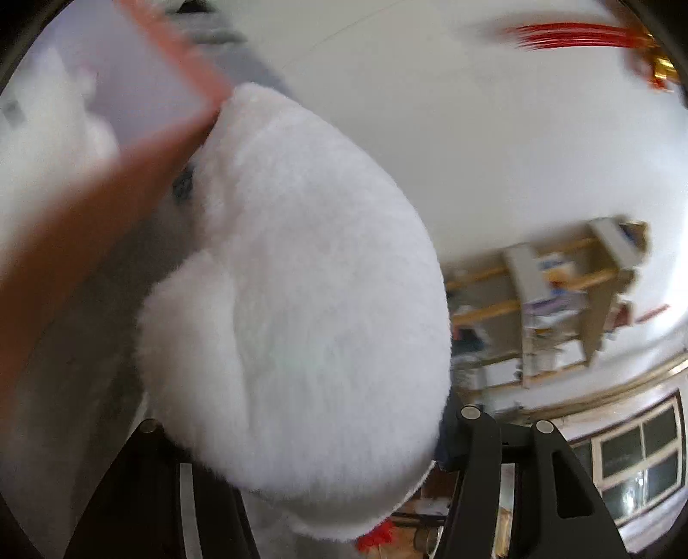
**Question:** Tell me which of the spot at <475, 161> and the spot at <437, 197> is more distant from the lens. Return JSON.
**Answer:** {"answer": "spot at <437, 197>"}

**Question:** Which object lies further away from the lens, the spot at <504, 328> or the spot at <498, 306>? Return JSON.
**Answer:** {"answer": "spot at <504, 328>"}

**Question:** Work out how far the spot at <369, 142> is from the camera's viewpoint. Answer in cm. A rough figure will do. Return JSON.
**Answer:** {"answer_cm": 52}

